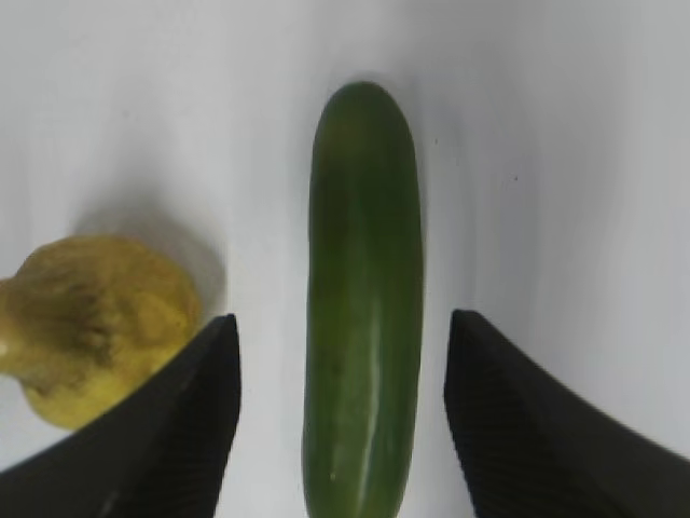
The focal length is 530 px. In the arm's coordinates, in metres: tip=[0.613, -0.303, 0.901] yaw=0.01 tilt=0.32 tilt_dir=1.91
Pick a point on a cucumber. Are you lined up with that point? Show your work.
Cucumber: pixel (364, 270)
Where the gripper would land: (358, 291)
Offset right in the image ≈ 0.003 m
Offset up in the image ≈ 0.007 m
Image right, in the arm's axes = (cos(yaw), sin(yaw)) = (cos(0.01), sin(0.01)) = (1.000, 0.010)
Image up, in the arm's axes = (-sin(yaw), cos(yaw)) = (-0.010, 1.000)
Move = offset right × image right + offset up × image up = 0.003 × (1.000, 0.010) + 0.007 × (-0.010, 1.000) = (0.003, 0.007) m
Goal = tip + move = (0.613, -0.303) + (0.003, 0.007) = (0.616, -0.296) m
Length of the move = √(0.003² + 0.007²) = 0.008 m
Lined up (within 0.02 m)? 0.008 < 0.02, so yes
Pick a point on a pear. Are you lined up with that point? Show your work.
Pear: pixel (104, 319)
Where the gripper would land: (358, 291)
Offset right in the image ≈ -0.081 m
Offset up in the image ≈ -0.007 m
Image right, in the arm's axes = (cos(yaw), sin(yaw)) = (cos(0.01), sin(0.01)) = (1.000, 0.010)
Image up, in the arm's axes = (-sin(yaw), cos(yaw)) = (-0.010, 1.000)
Move = offset right × image right + offset up × image up = -0.081 × (1.000, 0.010) + (-0.007) × (-0.010, 1.000) = (-0.081, -0.008) m
Goal = tip + move = (0.613, -0.303) + (-0.081, -0.008) = (0.532, -0.311) m
Length of the move = √((-0.081)² + (-0.008)²) = 0.081 m
Lined up (within 0.02 m)? 0.081 ≥ 0.02, so no
